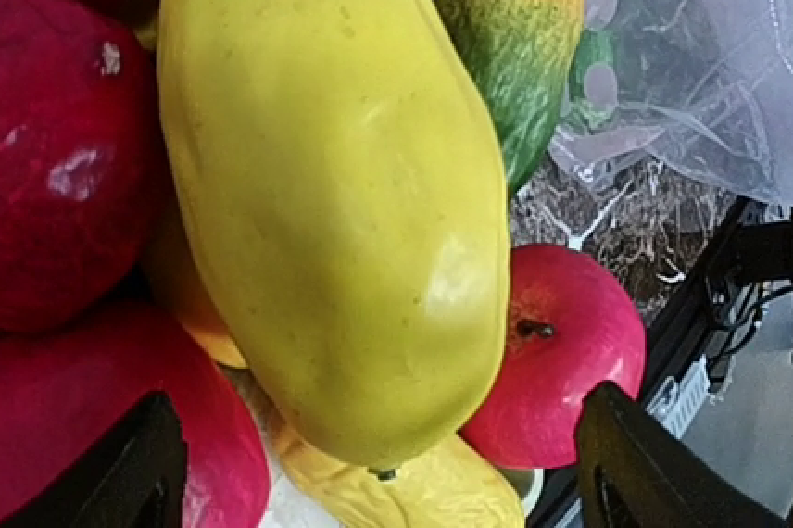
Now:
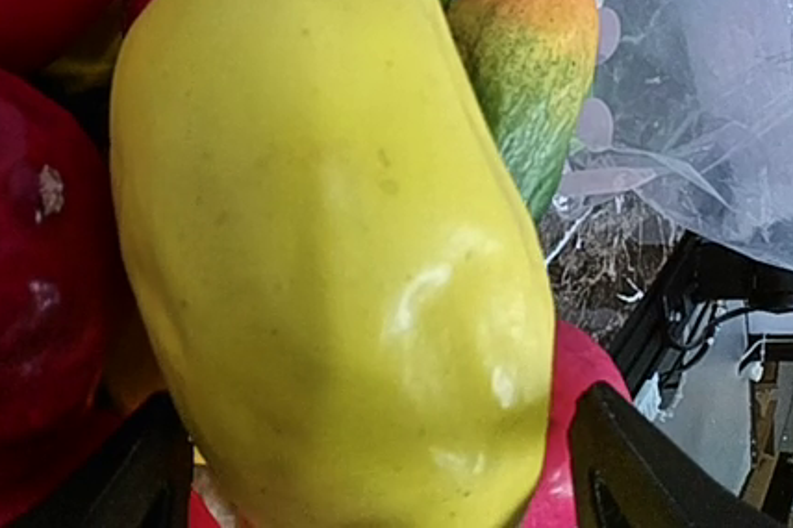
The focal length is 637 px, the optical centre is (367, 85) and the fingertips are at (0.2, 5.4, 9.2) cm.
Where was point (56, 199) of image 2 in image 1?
[114, 63]
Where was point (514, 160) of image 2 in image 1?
[508, 94]
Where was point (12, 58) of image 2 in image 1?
out of view
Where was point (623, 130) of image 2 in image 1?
[627, 87]
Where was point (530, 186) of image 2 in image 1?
[527, 118]
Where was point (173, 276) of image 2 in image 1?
[192, 105]
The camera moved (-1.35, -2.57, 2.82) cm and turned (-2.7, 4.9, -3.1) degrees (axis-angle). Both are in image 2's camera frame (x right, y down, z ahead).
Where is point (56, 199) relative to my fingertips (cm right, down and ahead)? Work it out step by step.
Same point in image 1: (114, 63)
Lens distortion: too large to triangulate
Depth ≈ 7.3 cm
Right of the camera ≈ -3.9 cm
Down from the camera ≈ 1.4 cm
Offset = (right, down, depth) - fingertips = (-3.9, 1.4, 7.3) - (0.2, 5.4, 9.2) = (-4.1, -4.0, -1.9) cm
If I closed now, would that point be between the fingertips? no
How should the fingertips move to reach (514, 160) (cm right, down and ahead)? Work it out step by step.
Same point in image 1: (508, 94)
Lens distortion: small
Without the rotation = (508, 94) rotated by (2.7, -4.9, 3.1) degrees = (452, 70)
Disparity in y = 70 - 160 = -90 px
Pixels from centre = 70 - 85 = -15 px
Depth = (focal length · move down - pixels from centre · move ahead) / disparity = (637 · (-2.57) - (-15) · 2.82) / (-90) = (-1637.09 - (-42.3)) / (-90) = -1594.79 / (-90) = 17.7 cm
Right of the camera = (x - centre x) · depth / focal length = (514 - 367) · 17.7 / 637 = 4.1 cm
Down from the camera = (y - centre y) · depth / focal length = (160 - 85) · 17.7 / 637 = 2.1 cm
Offset = (right, down, depth) - fingertips = (4.1, 2.1, 17.7) - (0.2, 5.4, 9.2) = (3.9, -3.3, 8.5) cm
If I closed now, would that point be between the fingertips? no
